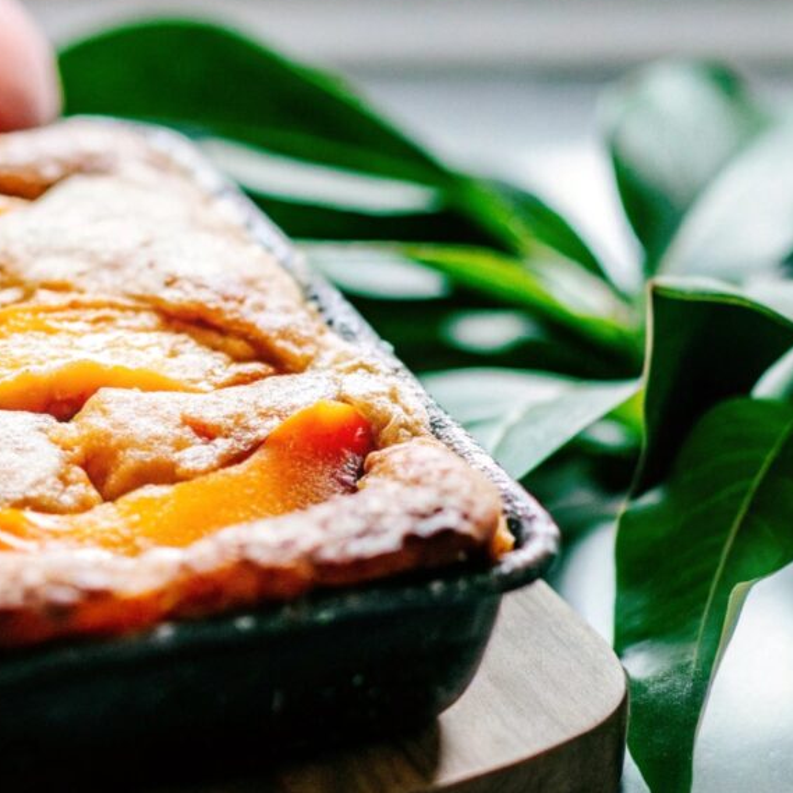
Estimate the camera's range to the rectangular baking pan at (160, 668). Approximately 44.2 centimetres.
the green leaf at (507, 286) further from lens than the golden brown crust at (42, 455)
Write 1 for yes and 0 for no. 1
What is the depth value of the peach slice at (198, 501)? Approximately 47.6 centimetres.
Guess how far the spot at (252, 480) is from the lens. Approximately 48.2 centimetres.
